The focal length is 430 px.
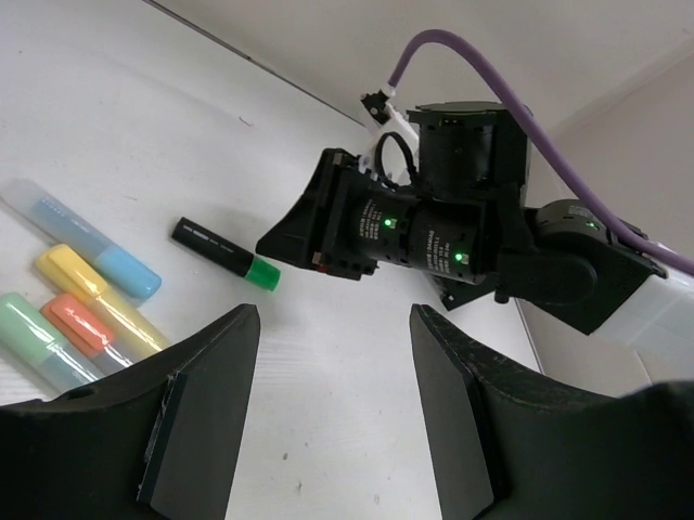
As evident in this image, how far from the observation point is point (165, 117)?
424mm

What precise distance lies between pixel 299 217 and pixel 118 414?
30.2cm

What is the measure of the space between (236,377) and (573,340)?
0.819 m

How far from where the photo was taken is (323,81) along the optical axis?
650mm

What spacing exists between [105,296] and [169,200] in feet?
0.394

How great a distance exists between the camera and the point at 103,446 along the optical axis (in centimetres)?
5.6

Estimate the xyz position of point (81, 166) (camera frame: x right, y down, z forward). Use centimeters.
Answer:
(-21.7, -8.1, 34.0)

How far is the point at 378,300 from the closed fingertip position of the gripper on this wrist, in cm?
38.3

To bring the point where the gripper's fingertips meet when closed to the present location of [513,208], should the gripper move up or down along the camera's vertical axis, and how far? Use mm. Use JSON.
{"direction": "up", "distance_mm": 50}

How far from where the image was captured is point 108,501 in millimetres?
62

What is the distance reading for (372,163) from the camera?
340mm

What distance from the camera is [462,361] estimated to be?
91mm

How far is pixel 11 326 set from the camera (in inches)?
9.84

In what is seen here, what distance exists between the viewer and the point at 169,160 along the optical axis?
40.4 cm

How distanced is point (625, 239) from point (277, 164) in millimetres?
383

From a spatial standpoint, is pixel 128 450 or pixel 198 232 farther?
pixel 198 232

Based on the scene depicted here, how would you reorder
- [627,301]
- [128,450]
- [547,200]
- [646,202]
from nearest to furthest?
[128,450], [627,301], [646,202], [547,200]

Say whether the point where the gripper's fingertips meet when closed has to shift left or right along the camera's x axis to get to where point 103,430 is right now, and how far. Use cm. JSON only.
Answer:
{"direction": "left", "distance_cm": 2.7}

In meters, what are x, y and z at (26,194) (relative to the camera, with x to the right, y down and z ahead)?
(-0.229, -0.051, 0.297)

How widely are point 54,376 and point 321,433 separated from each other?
0.217 m

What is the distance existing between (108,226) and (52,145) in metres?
0.078

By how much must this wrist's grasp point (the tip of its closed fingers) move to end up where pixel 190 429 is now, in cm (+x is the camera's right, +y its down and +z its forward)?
(-2.7, 1.7, -6.3)

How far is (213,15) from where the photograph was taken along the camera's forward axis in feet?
1.750

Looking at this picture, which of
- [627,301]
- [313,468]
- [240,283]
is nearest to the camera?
[627,301]

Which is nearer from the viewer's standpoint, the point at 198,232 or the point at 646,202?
the point at 198,232

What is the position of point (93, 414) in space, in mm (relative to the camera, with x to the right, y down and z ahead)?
(-33, 19, 55)

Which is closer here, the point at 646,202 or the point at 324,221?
the point at 324,221
